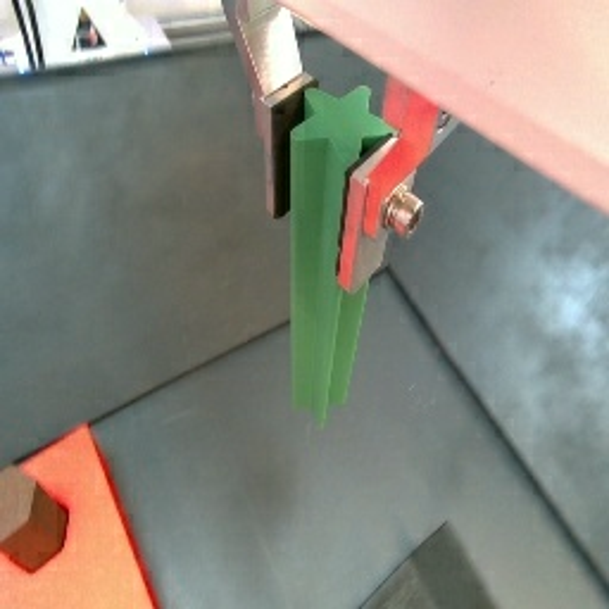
camera distance difference the spot at (x=529, y=500) vs the spot at (x=27, y=198)	7.4 centimetres
the spot at (x=422, y=386) to the spot at (x=491, y=543) straight line	12.5 centimetres
closest between the spot at (x=491, y=543) and the spot at (x=177, y=588)	the spot at (x=177, y=588)
the spot at (x=422, y=386) depth from viewpoint	40.3 centimetres
viewer distance to the spot at (x=584, y=265)	35.6 centimetres
measured depth of the spot at (x=593, y=284)	35.0 centimetres
point-to-point distance the spot at (x=529, y=500)–the spot at (x=27, y=198)	48.7 centimetres
